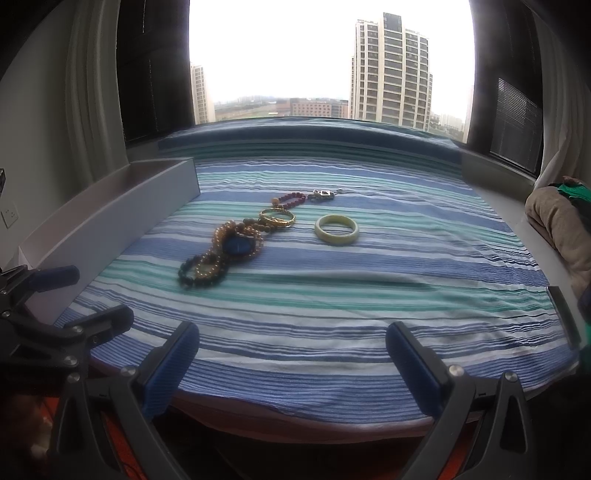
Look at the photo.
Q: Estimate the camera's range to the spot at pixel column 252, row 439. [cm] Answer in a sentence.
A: It's about 17.7 centimetres away.
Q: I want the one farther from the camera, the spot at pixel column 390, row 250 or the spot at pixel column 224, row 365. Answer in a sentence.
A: The spot at pixel column 390, row 250 is farther.
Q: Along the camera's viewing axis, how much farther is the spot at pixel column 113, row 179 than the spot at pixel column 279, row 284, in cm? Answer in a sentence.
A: The spot at pixel column 113, row 179 is 20.7 centimetres farther back.
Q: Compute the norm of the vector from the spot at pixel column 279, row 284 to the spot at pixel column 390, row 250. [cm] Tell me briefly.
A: approx 19.1 centimetres
